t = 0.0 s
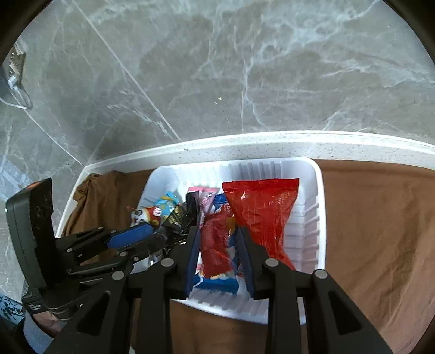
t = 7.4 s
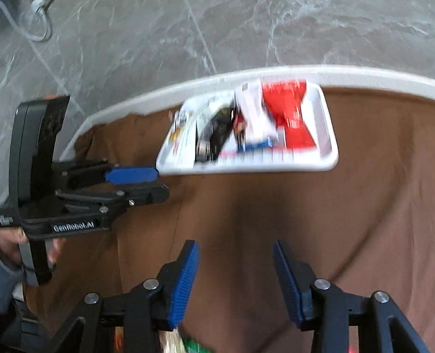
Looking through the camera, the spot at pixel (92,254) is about 31.0 cm away.
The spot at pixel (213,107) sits 33.3 cm from the camera.
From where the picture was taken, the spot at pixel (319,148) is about 27.4 cm away.
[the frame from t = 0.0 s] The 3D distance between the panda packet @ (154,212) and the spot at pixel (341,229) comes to 23.9 cm.
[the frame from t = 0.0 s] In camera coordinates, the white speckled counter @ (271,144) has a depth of 19.3 cm.
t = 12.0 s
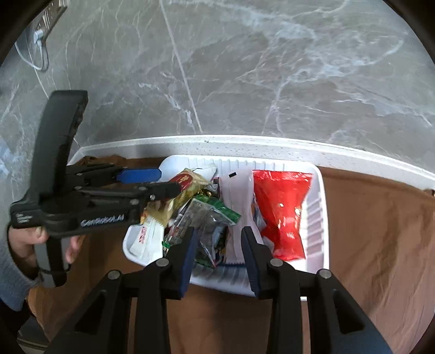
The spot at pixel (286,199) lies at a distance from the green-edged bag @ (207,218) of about 8.9 cm.
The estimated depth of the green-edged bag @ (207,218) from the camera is 17.9 cm.
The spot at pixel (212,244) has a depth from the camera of 17.4 cm.
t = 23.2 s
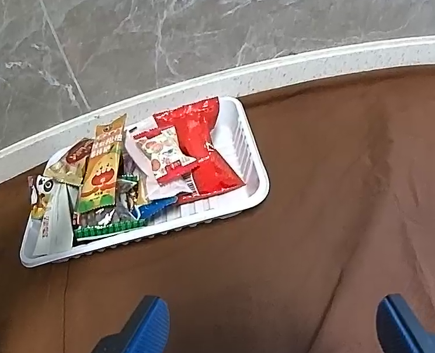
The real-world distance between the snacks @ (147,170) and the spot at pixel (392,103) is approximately 28.8 cm.
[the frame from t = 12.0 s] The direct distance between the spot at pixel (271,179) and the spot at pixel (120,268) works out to 25.9 cm.
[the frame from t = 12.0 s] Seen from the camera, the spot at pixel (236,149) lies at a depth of 25.9 cm.
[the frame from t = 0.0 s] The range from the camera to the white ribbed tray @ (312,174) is 17.9 cm.
